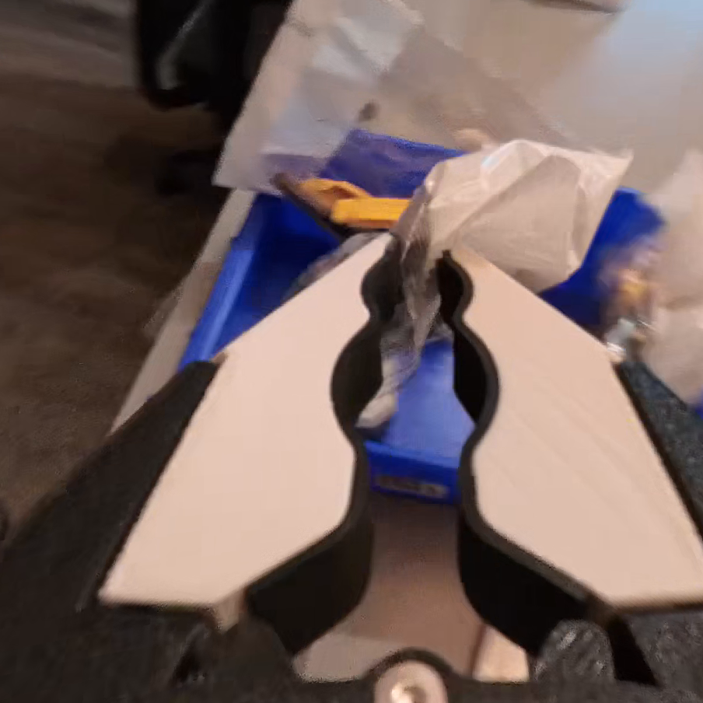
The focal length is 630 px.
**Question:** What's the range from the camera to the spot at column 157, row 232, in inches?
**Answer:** 55.0 in

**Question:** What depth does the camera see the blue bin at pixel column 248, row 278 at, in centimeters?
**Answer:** 42.7 cm

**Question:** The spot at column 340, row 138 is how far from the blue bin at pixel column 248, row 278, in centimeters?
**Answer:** 11.0 cm

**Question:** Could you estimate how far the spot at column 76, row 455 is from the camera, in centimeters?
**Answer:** 115.8 cm

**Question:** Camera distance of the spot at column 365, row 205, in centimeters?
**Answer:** 41.1 cm

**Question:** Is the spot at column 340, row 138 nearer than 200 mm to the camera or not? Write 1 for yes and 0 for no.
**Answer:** 0

